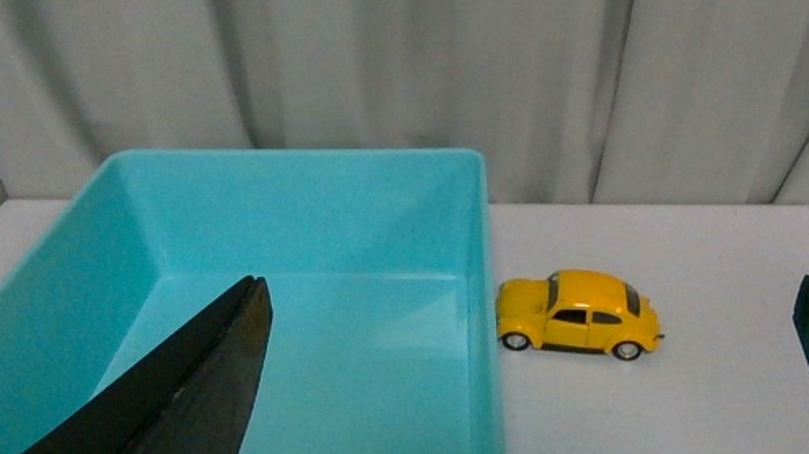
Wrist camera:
For a straight-on approach to the turquoise bin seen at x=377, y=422, shift the end effector 5.7 cm to the left and 25.3 cm down.
The fingertips would draw even with the turquoise bin after a forward move of 16.5 cm.
